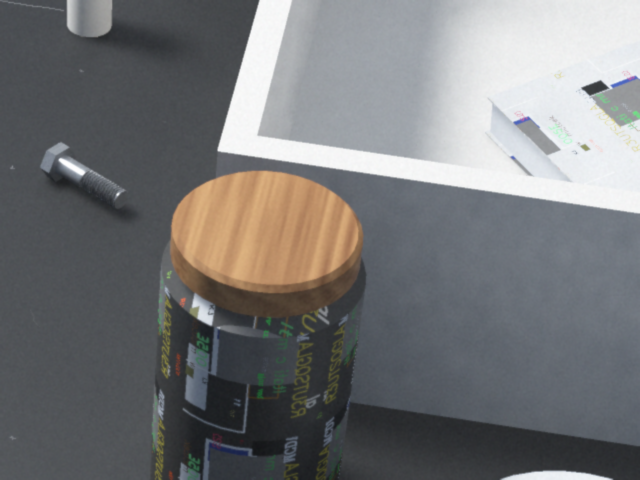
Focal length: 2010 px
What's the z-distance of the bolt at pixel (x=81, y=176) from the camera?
That's 0.930 m.

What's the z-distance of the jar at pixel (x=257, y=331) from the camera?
That's 0.696 m.

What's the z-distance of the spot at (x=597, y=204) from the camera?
That's 0.768 m.

